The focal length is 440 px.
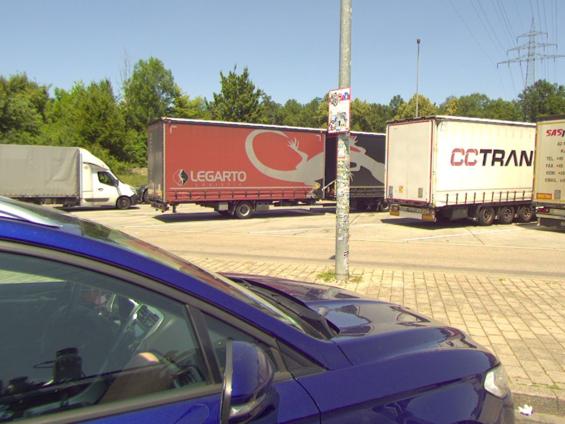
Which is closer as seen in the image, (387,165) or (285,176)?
(387,165)

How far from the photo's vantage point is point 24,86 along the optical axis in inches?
1742

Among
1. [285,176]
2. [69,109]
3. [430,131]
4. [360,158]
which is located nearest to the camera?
[430,131]

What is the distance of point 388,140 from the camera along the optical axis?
688 inches

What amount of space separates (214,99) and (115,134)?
12802 millimetres

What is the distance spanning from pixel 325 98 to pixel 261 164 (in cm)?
1294

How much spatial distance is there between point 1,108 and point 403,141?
35187 millimetres

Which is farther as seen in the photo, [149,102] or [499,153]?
[149,102]

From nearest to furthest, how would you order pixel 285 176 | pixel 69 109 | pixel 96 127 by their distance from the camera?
pixel 285 176, pixel 96 127, pixel 69 109

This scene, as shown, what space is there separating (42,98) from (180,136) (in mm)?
34570

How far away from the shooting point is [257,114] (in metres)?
47.9

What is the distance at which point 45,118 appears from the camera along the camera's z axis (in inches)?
1675

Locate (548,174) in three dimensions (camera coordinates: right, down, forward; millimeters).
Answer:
(9585, -1303, 15774)

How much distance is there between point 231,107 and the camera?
44330mm

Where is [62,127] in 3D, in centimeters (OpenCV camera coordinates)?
(-1942, -716, 3864)

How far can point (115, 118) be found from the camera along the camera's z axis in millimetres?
36968

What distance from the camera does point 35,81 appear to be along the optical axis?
4586 centimetres

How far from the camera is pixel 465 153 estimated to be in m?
16.6

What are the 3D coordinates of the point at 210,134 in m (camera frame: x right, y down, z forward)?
(-2.98, -3.08, 18.11)

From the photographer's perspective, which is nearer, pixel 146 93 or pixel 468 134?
pixel 468 134

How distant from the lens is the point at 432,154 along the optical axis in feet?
51.6

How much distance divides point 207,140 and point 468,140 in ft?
33.8

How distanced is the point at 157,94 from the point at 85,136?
7.73 metres
